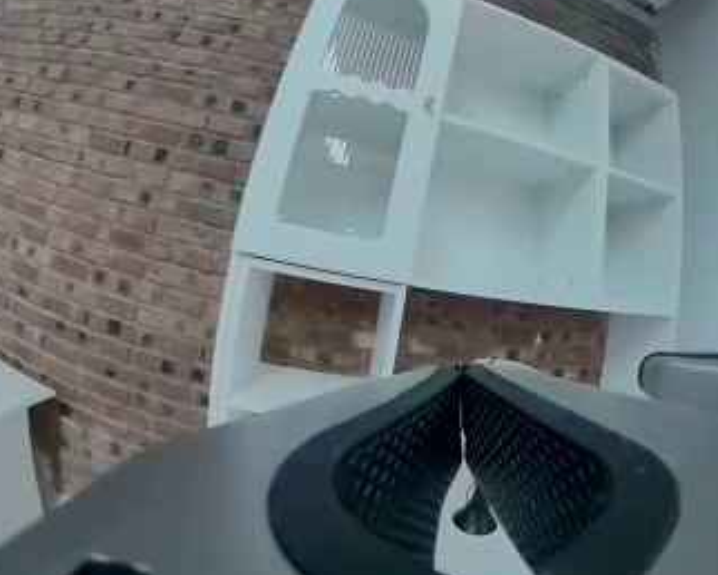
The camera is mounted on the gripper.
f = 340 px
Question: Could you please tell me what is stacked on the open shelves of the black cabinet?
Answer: The cabinet is actually white, and its open shelves look empty.

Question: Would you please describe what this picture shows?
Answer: A gripper with two dark, textured fingers points towards a shelving unit with a glass-panelled door, standing against a brick wall.

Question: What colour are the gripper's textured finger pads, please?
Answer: The textured finger pads are black.

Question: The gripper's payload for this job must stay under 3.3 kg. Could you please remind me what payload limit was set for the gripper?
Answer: Under 3.3 kg.

Question: Can you measure the point at (699, 304) to the point at (143, 248)? (Unit: inches) Round it. Just the number.
Answer: 66

Question: I need the actual distance from the door @ (348, 99) to the point at (308, 83), not the on-screen one. (Unit: inches) Round it. Just the number.
Answer: 3

Question: Is the point at (629, 368) less than 20 in out from the lens?
Answer: No.

Question: How far from the camera would you say the door @ (348, 99) is? (Unit: inches) Round it. Just the number.
Answer: 21

